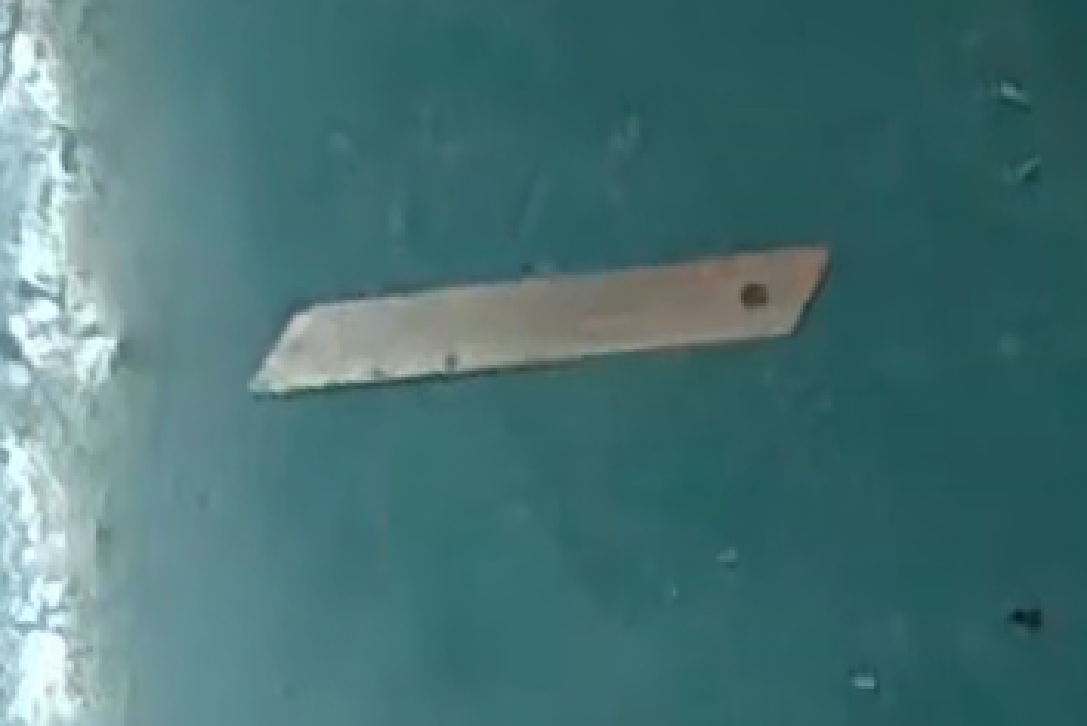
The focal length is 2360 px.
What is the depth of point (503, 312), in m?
0.393
